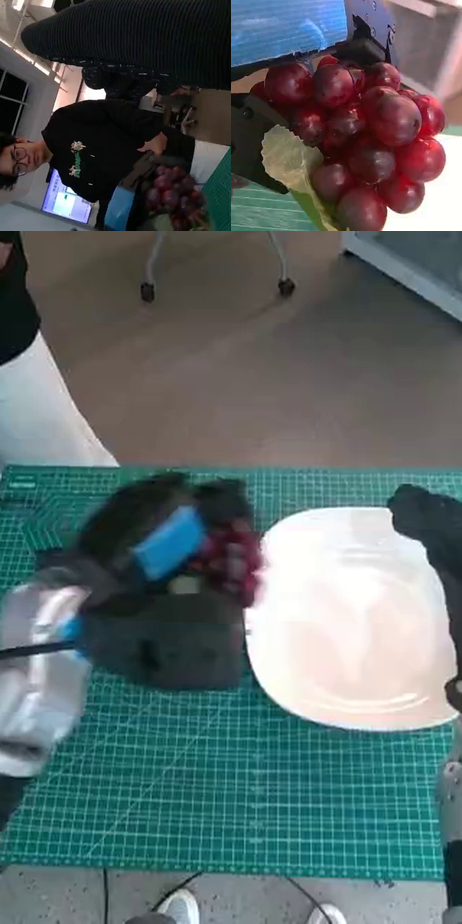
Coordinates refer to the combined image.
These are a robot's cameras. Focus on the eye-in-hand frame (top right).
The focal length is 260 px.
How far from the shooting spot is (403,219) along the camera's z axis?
27.6cm

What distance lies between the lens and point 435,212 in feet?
0.941

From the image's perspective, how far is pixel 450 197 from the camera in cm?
30.4

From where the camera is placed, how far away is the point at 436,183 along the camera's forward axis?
31.8 centimetres

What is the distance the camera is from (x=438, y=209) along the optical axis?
0.290 metres
